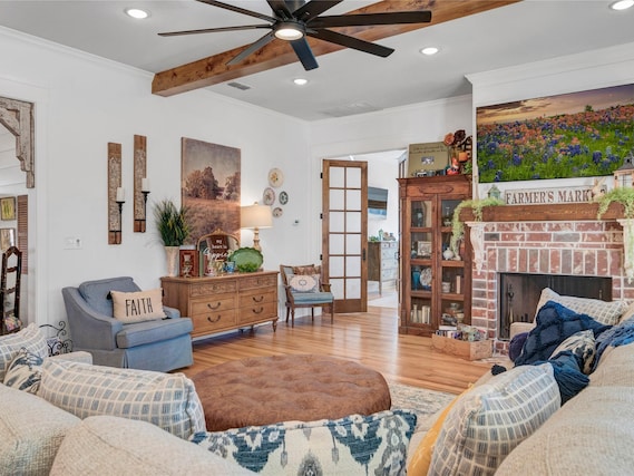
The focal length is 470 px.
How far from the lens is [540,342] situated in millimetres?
2391

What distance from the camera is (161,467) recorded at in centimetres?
77

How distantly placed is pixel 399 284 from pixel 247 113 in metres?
2.97

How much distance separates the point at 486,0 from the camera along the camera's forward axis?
3047 mm

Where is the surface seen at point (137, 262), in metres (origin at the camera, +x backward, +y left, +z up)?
(-4.86, 1.85, -0.25)

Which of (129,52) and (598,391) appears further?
(129,52)

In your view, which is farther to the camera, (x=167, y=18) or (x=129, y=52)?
(x=129, y=52)

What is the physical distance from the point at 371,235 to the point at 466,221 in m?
5.55

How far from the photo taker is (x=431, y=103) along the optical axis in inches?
240

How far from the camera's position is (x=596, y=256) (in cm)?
443

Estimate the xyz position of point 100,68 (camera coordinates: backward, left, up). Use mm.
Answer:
(-4560, 2089, 1636)

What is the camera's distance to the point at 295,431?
1.01 m

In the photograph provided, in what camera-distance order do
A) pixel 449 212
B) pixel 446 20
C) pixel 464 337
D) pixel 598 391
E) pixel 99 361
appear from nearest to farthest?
1. pixel 598 391
2. pixel 446 20
3. pixel 99 361
4. pixel 464 337
5. pixel 449 212

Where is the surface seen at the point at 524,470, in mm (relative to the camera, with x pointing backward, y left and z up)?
(-736, -320, -360)

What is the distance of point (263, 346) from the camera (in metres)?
5.24

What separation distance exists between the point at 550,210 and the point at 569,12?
5.72 feet

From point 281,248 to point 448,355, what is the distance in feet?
9.37

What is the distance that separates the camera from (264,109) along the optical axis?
6415 mm

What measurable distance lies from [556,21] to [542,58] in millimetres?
902

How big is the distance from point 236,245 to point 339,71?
242cm

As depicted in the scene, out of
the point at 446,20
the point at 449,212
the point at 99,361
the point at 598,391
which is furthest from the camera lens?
the point at 449,212

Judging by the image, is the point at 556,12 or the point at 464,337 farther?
the point at 464,337

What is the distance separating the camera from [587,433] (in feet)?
2.54
